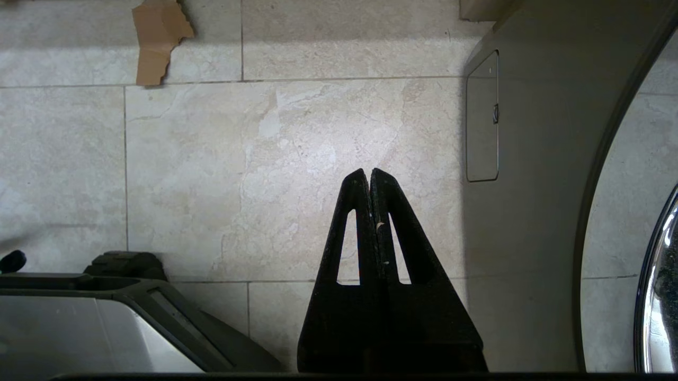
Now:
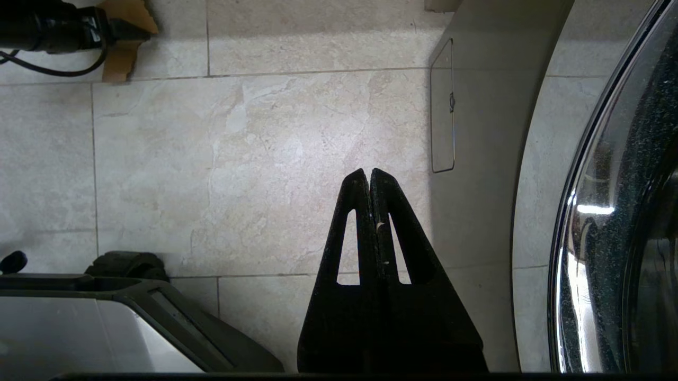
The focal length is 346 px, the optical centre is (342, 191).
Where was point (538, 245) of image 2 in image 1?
[615, 262]
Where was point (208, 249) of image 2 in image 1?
[239, 254]
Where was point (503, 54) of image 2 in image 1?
[569, 70]
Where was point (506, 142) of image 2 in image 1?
[572, 157]
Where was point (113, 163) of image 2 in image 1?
[144, 166]
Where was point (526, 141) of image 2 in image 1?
[600, 158]
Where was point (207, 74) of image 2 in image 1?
[241, 79]
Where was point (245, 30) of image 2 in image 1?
[280, 36]
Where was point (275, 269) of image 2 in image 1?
[305, 274]
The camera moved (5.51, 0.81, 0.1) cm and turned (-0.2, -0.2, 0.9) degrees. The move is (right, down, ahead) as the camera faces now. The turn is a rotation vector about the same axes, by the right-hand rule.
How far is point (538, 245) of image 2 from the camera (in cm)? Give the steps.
Same point in image 1: (615, 262)
Lens distortion: small
Corrected for the turn = (615, 262) rotated by (0.2, 0.2, -0.9) degrees = (618, 257)
Parallax in x = 618 - 538 = 80 px
Pixels from centre = 618 - 342 = 276 px
Depth = (focal length · move right - pixels from centre · move ahead) / parallax = (346 · 5.51 - 276 · 0.1) / 80 = (1906.46 - 27.6) / 80 = 1878.86 / 80 = 23.5 cm
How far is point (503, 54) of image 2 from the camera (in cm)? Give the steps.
Same point in image 1: (569, 70)
Lens distortion: small
Corrected for the turn = (569, 70) rotated by (0.2, 0.2, -0.9) degrees = (569, 65)
Parallax in x = 569 - 503 = 66 px
Pixels from centre = 569 - 342 = 227 px
Depth = (focal length · move right - pixels from centre · move ahead) / parallax = (346 · 5.51 - 227 · 0.1) / 66 = (1906.46 - 22.7) / 66 = 1883.76 / 66 = 28.5 cm
